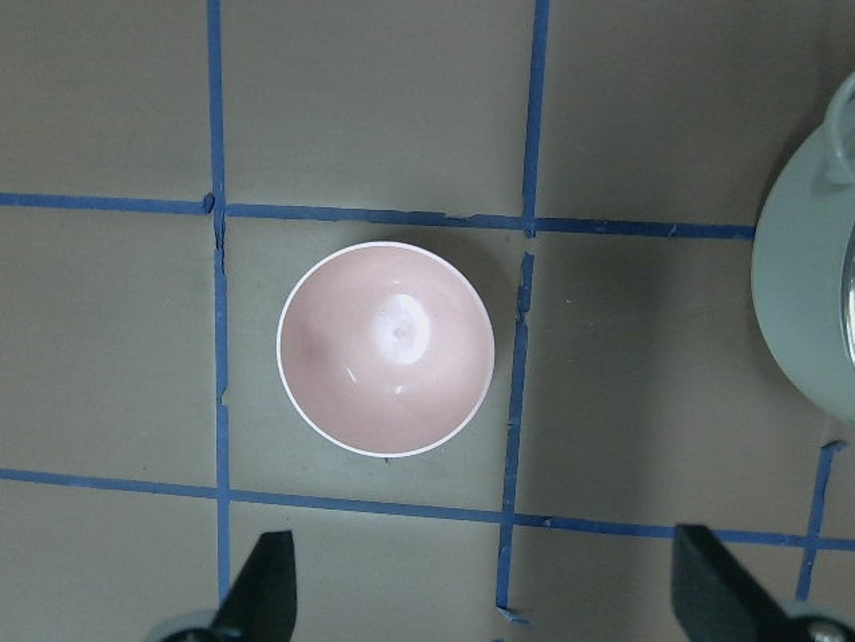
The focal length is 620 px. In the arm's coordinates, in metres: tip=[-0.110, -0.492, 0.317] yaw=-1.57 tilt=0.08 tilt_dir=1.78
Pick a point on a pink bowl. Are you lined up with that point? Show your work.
Pink bowl: pixel (384, 337)
Going straight down, the gripper lands at: (483, 357)
Offset right in the image ≈ -0.077 m
Offset up in the image ≈ 0.005 m
Image right, in the arm's axes = (cos(yaw), sin(yaw)) = (cos(-1.57), sin(-1.57)) = (0.001, -1.000)
Image up, in the arm's axes = (-sin(yaw), cos(yaw)) = (1.000, 0.001)
Move = offset right × image right + offset up × image up = -0.077 × (0.001, -1.000) + 0.005 × (1.000, 0.001) = (0.005, 0.077) m
New position = tip + move = (-0.110, -0.492) + (0.005, 0.077) = (-0.105, -0.415) m
Distance to move = √(0.005² + 0.077²) = 0.077 m
Lined up (within 0.02 m)? 0.077 ≥ 0.02, so no
